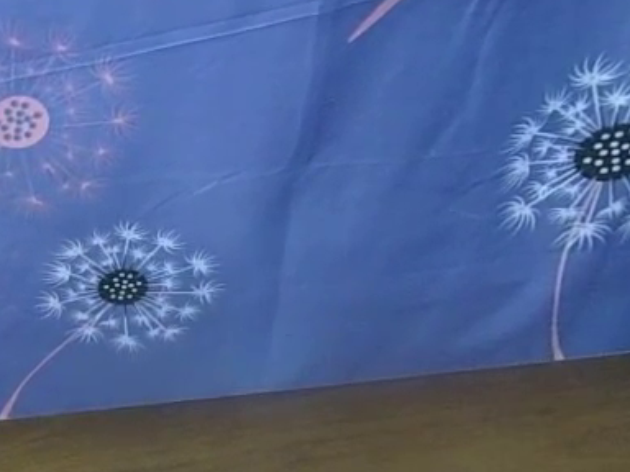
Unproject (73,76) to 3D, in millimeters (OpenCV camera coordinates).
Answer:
(-148, -115, 476)

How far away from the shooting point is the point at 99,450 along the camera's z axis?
2.162 feet

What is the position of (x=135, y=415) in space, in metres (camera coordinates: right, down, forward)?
(-0.162, 0.190, 0.711)

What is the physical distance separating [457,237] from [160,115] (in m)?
0.28

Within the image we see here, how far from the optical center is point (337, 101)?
55.7 cm

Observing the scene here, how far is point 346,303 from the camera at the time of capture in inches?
27.37

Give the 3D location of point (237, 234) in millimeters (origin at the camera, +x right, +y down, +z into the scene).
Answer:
(-58, -2, 607)

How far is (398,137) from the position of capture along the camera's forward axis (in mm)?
596

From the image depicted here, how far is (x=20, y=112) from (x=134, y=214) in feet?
0.41

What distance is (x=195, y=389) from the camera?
2.357 feet

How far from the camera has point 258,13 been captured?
49.7 centimetres

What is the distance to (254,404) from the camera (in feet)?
2.42

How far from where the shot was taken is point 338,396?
756mm

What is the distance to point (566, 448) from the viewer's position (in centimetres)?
71.3

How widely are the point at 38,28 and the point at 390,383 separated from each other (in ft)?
1.65
